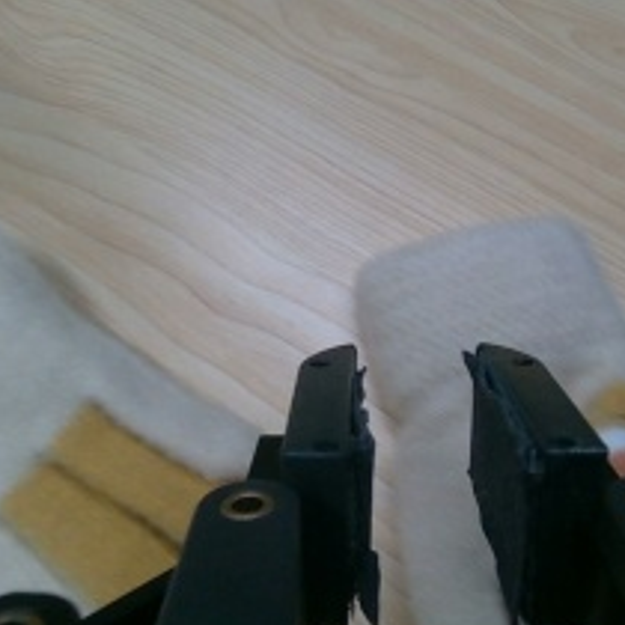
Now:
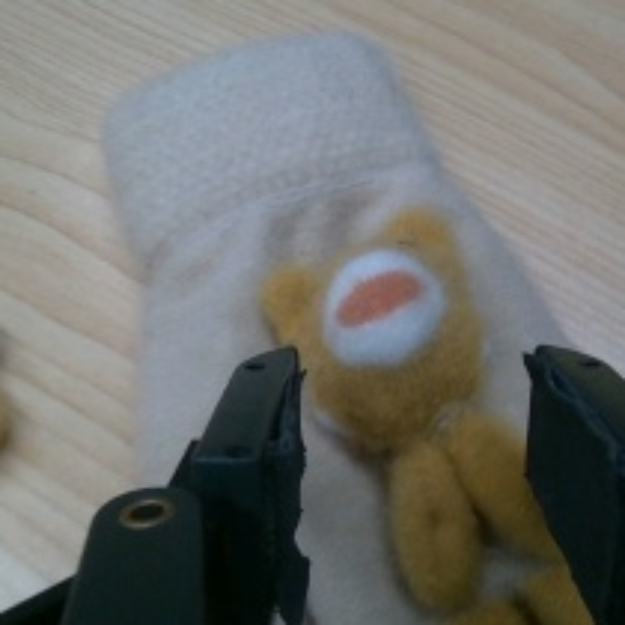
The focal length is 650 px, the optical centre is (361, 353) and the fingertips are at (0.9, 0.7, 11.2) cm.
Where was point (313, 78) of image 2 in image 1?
[540, 264]
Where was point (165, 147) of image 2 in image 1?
[421, 310]
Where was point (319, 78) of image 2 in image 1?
[544, 264]
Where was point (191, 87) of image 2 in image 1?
[442, 262]
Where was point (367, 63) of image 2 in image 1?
[577, 249]
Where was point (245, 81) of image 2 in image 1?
[486, 262]
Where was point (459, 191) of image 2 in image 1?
out of view
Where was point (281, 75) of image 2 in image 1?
[514, 259]
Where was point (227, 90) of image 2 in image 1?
[473, 269]
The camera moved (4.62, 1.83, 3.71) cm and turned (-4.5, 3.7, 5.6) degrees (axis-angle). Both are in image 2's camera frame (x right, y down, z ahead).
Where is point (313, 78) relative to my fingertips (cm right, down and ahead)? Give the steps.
In image 1: (540, 264)
Lens distortion: small
Corrected for the turn = (540, 264) rotated by (4.5, -3.7, -5.6) degrees = (486, 198)
Parallax in x = 486 - 313 = 173 px
Pixels from centre = 486 - 361 = 125 px
Depth = (focal length · move right - pixels from centre · move ahead) / parallax = (650 · 4.62 - 125 · 3.71) / 173 = (3003 - 463.75) / 173 = 2539.25 / 173 = 14.7 cm
Right of the camera = (x - centre x) · depth / focal length = (313 - 361) · 14.7 / 650 = -1.1 cm
Down from the camera = (y - centre y) · depth / focal length = (78 - 353) · 14.7 / 650 = -6.2 cm
From the fingertips = (right, down, depth) - fingertips = (-1.1, -6.2, 14.7) - (0.9, 0.7, 11.2) = (-2.0, -6.9, 3.5) cm
Between the fingers? no
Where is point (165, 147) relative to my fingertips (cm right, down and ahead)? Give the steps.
In image 1: (421, 310)
Lens distortion: small
Corrected for the turn = (421, 310) rotated by (4.5, -3.7, -5.6) degrees = (372, 255)
Parallax in x = 372 - 165 = 207 px
Pixels from centre = 372 - 361 = 11 px
Depth = (focal length · move right - pixels from centre · move ahead) / parallax = (650 · 4.62 - 11 · 3.71) / 207 = (3003 - 40.81) / 207 = 2962.19 / 207 = 14.3 cm
Right of the camera = (x - centre x) · depth / focal length = (165 - 361) · 14.3 / 650 = -4.3 cm
Down from the camera = (y - centre y) · depth / focal length = (147 - 353) · 14.3 / 650 = -4.5 cm
From the fingertips = (right, down, depth) - fingertips = (-4.3, -4.5, 14.3) - (0.9, 0.7, 11.2) = (-5.2, -5.2, 3.1) cm
Between the fingers? no
